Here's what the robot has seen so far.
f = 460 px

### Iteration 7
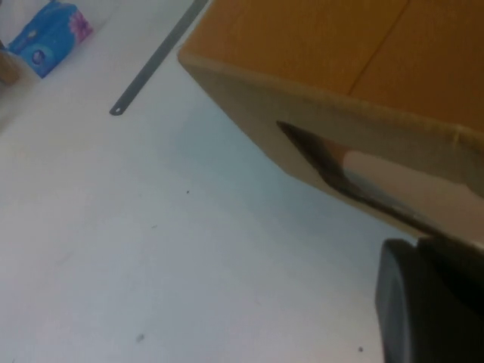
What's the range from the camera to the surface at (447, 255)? 9.7 cm
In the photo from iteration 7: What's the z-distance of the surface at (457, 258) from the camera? 9.4 cm

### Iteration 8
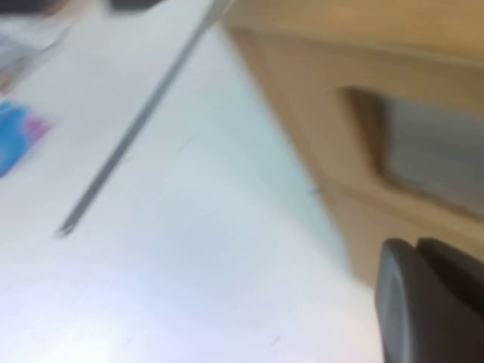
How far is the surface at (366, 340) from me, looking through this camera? 29.5 cm
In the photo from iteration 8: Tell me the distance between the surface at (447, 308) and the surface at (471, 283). 2.4 cm
